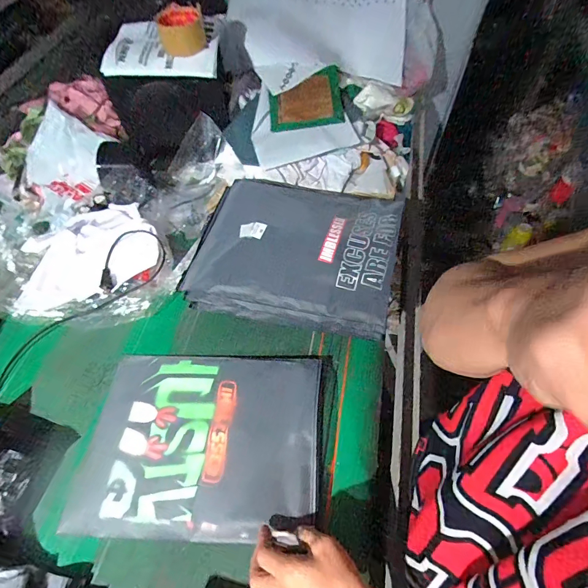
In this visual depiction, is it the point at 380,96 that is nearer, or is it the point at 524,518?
the point at 524,518

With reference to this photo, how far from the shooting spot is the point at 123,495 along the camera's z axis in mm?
492

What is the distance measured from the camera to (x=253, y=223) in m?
0.613

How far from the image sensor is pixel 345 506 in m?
0.479

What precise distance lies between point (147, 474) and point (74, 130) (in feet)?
2.371

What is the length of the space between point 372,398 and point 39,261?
0.673m

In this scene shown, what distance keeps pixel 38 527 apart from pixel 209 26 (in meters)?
0.928

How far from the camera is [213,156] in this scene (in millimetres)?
805

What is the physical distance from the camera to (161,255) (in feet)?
2.169

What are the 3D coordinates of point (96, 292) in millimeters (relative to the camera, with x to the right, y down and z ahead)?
(-374, -3, 673)

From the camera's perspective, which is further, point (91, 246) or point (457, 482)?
point (91, 246)

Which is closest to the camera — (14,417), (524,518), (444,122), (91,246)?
(524,518)

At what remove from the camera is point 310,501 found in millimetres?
461

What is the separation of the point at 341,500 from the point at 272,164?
62.5 cm

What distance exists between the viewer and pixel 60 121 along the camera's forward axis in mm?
792

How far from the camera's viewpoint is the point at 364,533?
46.1 cm

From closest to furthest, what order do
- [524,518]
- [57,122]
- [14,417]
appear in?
[524,518] → [14,417] → [57,122]

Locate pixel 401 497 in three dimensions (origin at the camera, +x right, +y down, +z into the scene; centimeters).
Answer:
(14.5, 27.5, 48.2)

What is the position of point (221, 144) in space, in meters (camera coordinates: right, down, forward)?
(-0.157, -0.323, 0.770)

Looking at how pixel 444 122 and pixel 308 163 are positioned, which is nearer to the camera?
pixel 308 163

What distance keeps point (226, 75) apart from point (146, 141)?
0.238 m

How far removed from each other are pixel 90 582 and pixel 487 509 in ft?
1.553

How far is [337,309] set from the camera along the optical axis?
20.98 inches
